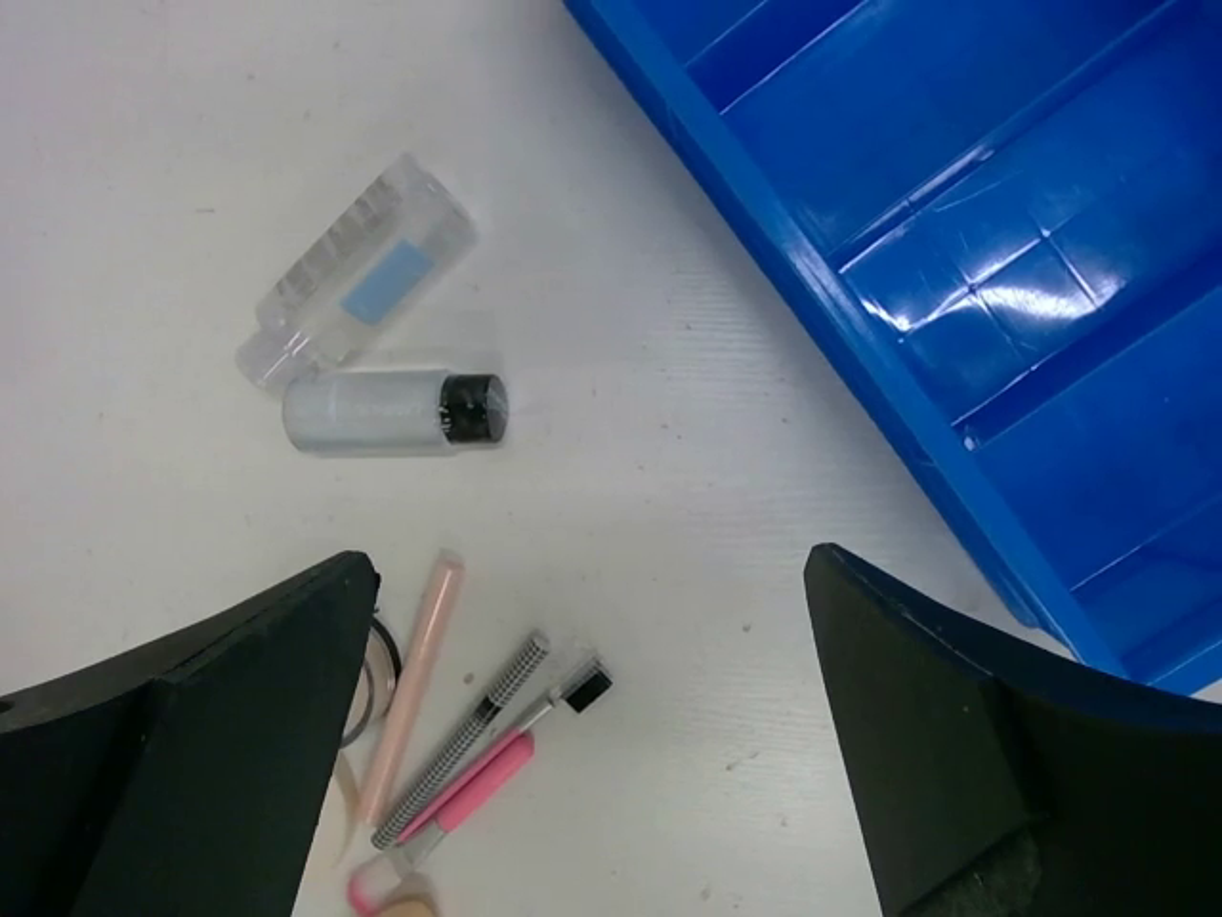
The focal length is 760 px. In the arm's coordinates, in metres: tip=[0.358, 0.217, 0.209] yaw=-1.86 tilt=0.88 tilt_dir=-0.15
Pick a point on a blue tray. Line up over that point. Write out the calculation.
Blue tray: pixel (974, 186)
Going straight down, the gripper lands at: (673, 507)
Offset right in the picture ~ 0.122 m
Offset up in the picture ~ 0.127 m
Picture right, in the arm's axes = (cos(yaw), sin(yaw)) = (cos(-1.86), sin(-1.86)) = (-0.285, -0.958)
Picture up, in the arm's axes = (-sin(yaw), cos(yaw)) = (0.958, -0.285)
Move = offset right * picture right + offset up * picture up = 0.122 * (-0.285, -0.958) + 0.127 * (0.958, -0.285) = (0.087, -0.153) m
New position = tip + move = (0.358, 0.217) + (0.087, -0.153) = (0.445, 0.064) m
Distance to move = sqrt(0.087**2 + (-0.153)**2) = 0.176 m
Already lined up (within 0.02 m)? 0.176 >= 0.02, so no
